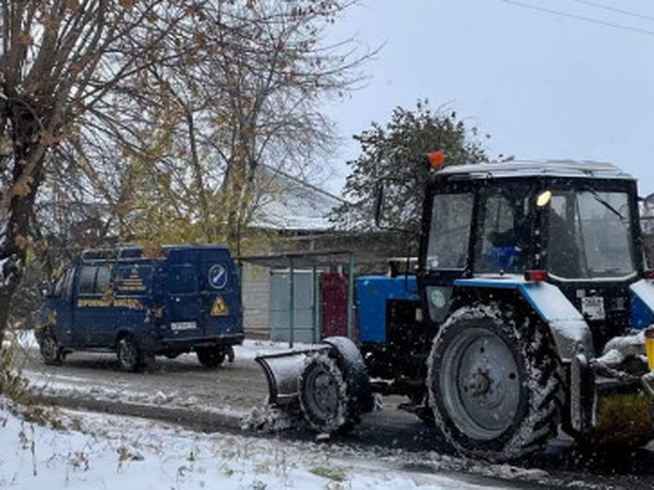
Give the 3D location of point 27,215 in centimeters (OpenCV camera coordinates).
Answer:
(-250, -25, 1045)

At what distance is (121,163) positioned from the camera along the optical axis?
10493mm

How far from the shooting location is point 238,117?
34.6 feet

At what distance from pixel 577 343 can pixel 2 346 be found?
4839mm

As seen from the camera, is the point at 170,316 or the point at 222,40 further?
the point at 170,316

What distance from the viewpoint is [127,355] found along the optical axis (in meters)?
22.2

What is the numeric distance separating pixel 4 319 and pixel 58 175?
1288mm

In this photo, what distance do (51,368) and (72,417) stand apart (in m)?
10.8

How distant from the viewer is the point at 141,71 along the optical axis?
9763 mm

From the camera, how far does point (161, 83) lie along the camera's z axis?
31.9 feet

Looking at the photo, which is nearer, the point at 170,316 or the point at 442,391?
the point at 442,391

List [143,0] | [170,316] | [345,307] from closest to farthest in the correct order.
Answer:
[143,0] < [170,316] < [345,307]

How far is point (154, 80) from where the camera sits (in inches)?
392

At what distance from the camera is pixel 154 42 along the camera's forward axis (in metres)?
9.70

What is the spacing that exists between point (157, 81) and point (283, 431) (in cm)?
453

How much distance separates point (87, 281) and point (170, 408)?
8325 mm

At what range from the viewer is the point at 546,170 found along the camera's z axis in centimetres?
1117

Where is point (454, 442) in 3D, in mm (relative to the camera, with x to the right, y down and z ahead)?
(1139, 1750, 11071)

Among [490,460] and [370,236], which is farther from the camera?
[370,236]

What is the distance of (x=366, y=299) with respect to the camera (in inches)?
503

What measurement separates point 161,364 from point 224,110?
1414 cm

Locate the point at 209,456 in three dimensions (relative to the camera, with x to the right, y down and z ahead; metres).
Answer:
(-0.91, 1.65, 9.80)

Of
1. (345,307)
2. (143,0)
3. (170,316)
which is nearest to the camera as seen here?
(143,0)
